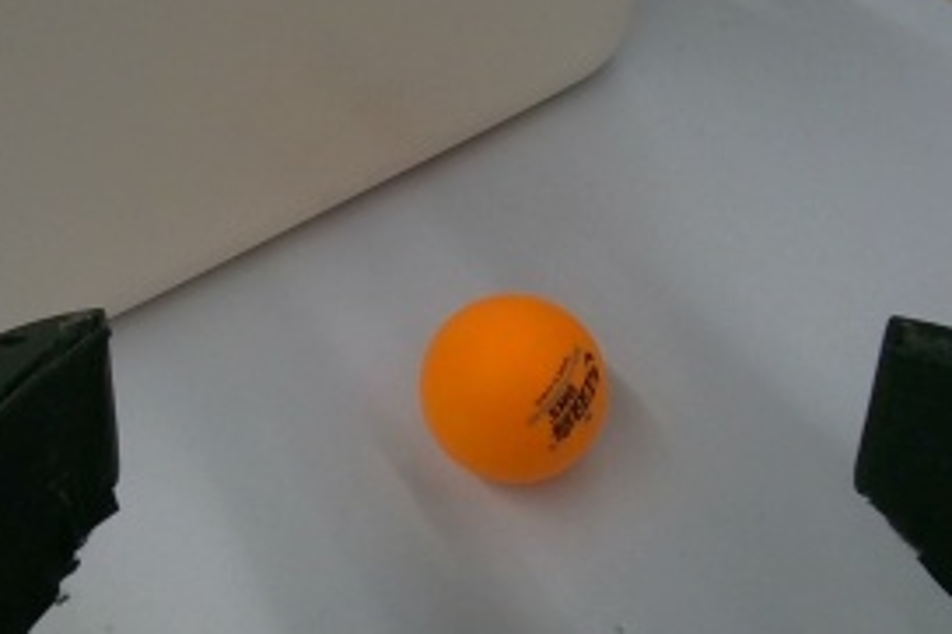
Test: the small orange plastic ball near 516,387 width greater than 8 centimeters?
no
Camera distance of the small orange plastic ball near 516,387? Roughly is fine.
About 6 inches from the camera.
